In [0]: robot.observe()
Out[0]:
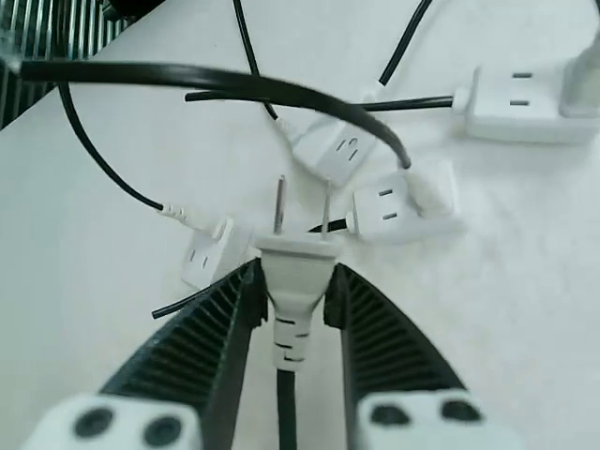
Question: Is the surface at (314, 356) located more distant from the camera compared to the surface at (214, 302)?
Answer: yes

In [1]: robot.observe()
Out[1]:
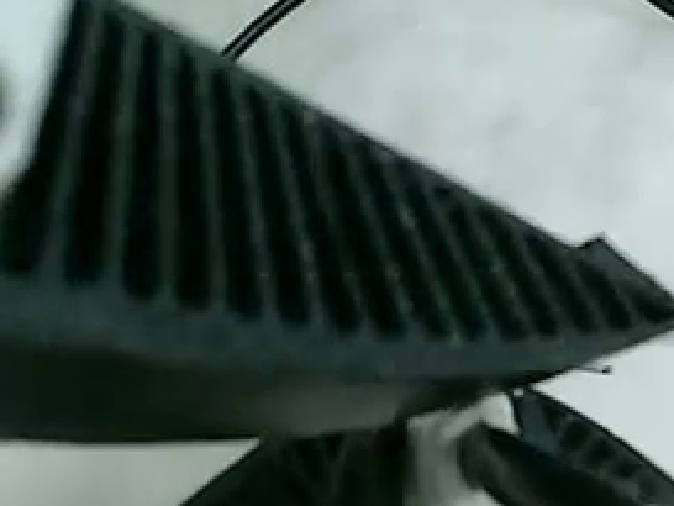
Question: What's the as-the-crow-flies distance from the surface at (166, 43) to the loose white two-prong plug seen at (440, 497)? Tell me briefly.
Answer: Just about 6.2 cm.

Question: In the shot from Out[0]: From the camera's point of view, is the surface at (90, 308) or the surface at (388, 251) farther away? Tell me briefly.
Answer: Looks like the surface at (90, 308).

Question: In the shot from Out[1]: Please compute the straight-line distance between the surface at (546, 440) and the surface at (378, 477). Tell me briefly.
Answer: Looks like 1.8 cm.

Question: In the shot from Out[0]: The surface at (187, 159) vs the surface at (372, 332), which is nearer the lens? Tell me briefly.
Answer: That would be the surface at (372, 332).

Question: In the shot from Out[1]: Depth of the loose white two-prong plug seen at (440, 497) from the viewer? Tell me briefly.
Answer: 12.0 cm from the camera.

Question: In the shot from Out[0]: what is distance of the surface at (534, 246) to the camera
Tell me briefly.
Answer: The camera is 17.4 cm from the surface at (534, 246).

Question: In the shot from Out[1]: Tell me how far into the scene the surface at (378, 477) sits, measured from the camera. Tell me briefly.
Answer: Estimated at 12.0 cm.

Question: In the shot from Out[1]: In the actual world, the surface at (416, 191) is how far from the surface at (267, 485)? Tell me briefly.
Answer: They're about 4.0 cm apart.

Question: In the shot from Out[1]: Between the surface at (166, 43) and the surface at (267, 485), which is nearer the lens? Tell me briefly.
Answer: The surface at (166, 43) is the nearer one.

